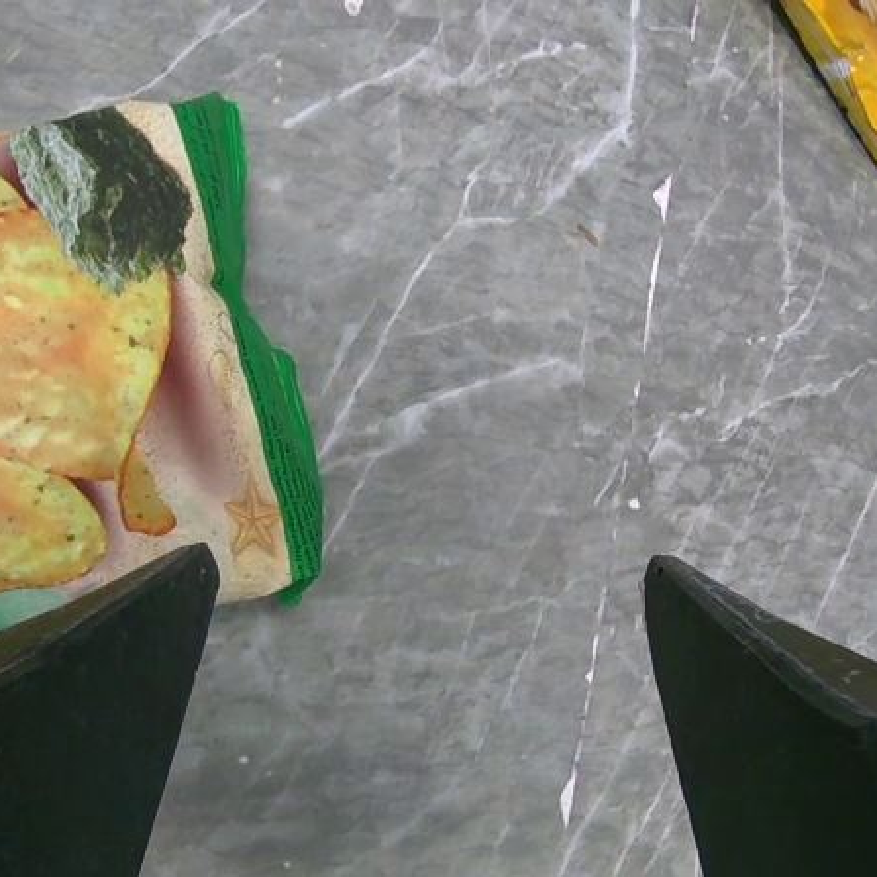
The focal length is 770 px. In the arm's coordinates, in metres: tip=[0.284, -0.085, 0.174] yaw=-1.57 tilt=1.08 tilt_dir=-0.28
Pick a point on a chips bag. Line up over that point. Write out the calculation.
Chips bag: pixel (63, 401)
Spot straight below the gripper: (299, 568)
Gap right in the picture ≈ -0.066 m
Gap up in the picture ≈ 0.039 m
Picture right, in the arm's axes = (cos(yaw), sin(yaw)) = (cos(-1.57), sin(-1.57)) = (0.001, -1.000)
Picture up, in the arm's axes = (-sin(yaw), cos(yaw)) = (1.000, 0.001)
Move = gap right × picture right + gap up × picture up = -0.066 × (0.001, -1.000) + 0.039 × (1.000, 0.001) = (0.039, 0.066) m
New position = tip + move = (0.284, -0.085) + (0.039, 0.066) = (0.323, -0.019) m
Distance to move = √(0.039² + 0.066²) = 0.077 m
Lined up to begin with (within 0.02 m)? 0.077 ≥ 0.02, so no
